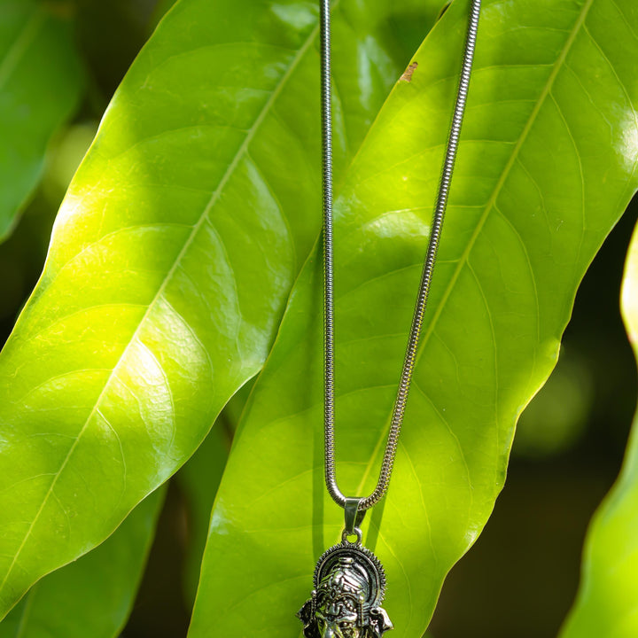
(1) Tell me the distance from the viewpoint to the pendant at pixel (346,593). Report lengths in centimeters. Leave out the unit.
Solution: 29.5
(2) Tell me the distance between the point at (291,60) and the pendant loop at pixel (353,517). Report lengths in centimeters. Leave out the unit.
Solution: 13.9
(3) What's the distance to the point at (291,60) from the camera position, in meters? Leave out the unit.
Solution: 0.320
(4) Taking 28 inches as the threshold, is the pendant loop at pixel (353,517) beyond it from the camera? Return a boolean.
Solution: false
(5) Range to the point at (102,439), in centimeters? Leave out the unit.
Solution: 30.0
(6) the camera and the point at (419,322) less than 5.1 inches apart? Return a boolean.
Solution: false
